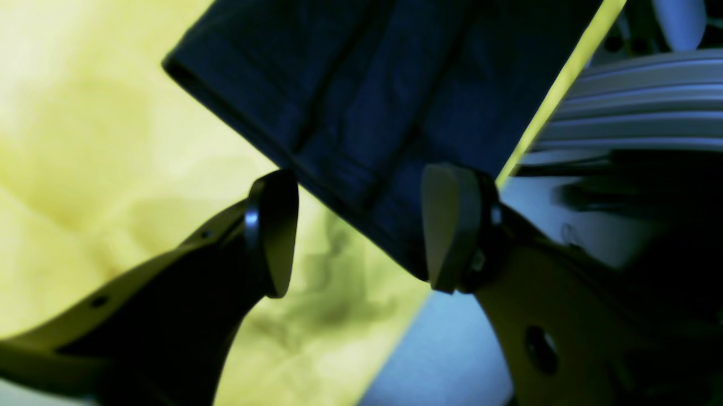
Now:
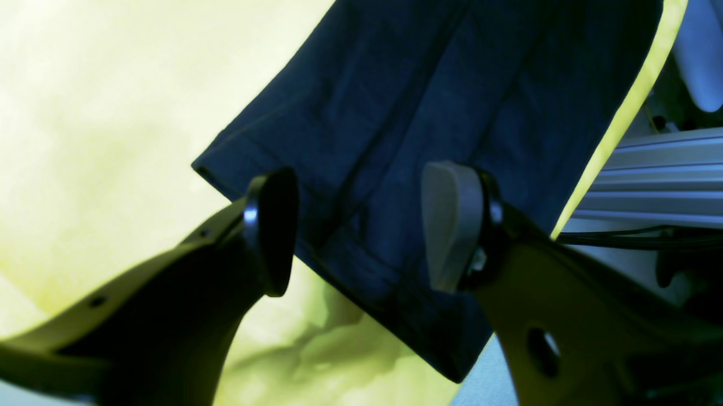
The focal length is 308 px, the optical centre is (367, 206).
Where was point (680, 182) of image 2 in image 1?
[635, 106]
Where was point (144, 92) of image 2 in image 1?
out of view
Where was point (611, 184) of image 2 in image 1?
[571, 111]
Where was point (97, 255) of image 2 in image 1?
[73, 157]
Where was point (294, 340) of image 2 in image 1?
hidden
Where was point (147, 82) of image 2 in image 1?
out of view
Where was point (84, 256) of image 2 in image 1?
[60, 158]
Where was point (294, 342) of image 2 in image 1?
hidden
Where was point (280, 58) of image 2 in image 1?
out of view
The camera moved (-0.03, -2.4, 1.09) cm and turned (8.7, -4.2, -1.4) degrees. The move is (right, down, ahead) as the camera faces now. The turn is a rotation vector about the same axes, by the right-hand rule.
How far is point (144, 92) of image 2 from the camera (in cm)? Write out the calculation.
Match in image 1: out of view, so can't triangulate
Depth ≈ 13.3 cm
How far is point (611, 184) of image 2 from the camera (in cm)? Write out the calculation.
Match in image 1: (571, 111)
Lens distortion: small
Without the rotation = (571, 111) rotated by (-8.7, 4.2, 1.4) degrees = (599, 162)
Disparity in y = 162 - 184 = -22 px
Pixels from centre = 162 - 206 = -44 px
Depth = (focal length × move down - pixels from centre × move ahead) / disparity = (308 × (-2.4) - (-44) × 1.09) / (-22) = (-739.2 - (-47.96)) / (-22) = -691.24 / (-22) = 31.4 cm
